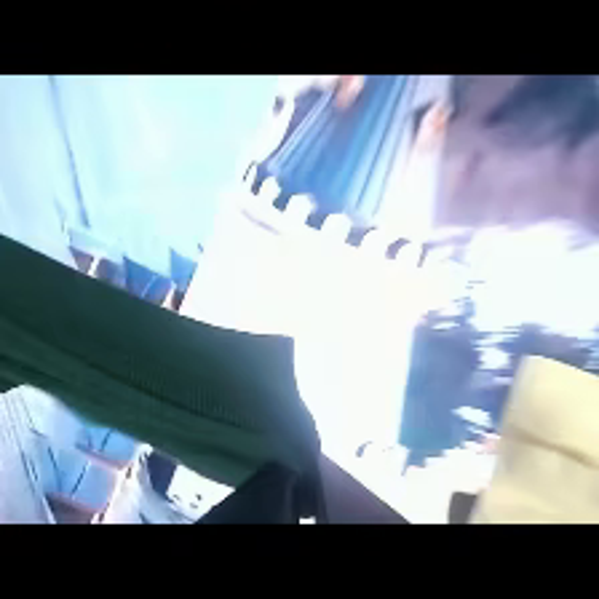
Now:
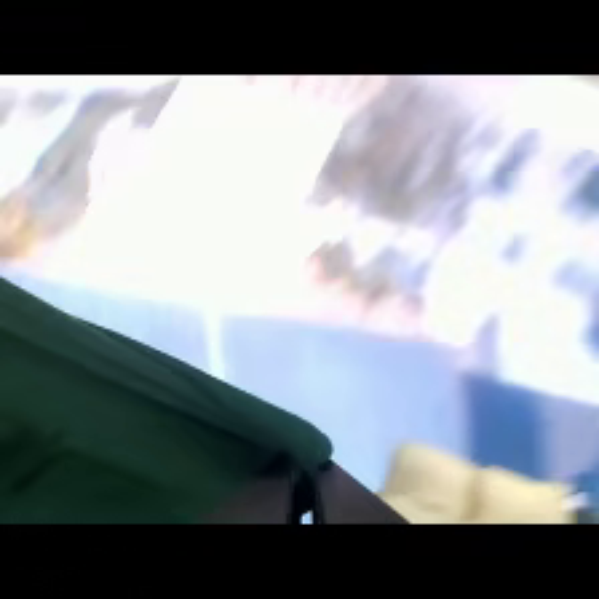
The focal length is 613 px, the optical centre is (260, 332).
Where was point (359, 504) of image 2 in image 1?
on the gripper
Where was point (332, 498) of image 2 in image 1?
on the gripper
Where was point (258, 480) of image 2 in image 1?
on the gripper
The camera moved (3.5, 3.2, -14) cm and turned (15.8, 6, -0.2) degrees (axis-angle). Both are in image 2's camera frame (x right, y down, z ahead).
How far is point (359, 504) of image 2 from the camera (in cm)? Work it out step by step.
Match in image 1: it moves with the camera, so can't triangulate
Estimated depth ≈ 12.4 cm
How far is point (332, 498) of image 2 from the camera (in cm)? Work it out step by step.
Match in image 1: it moves with the camera, so can't triangulate
Estimated depth ≈ 12.8 cm
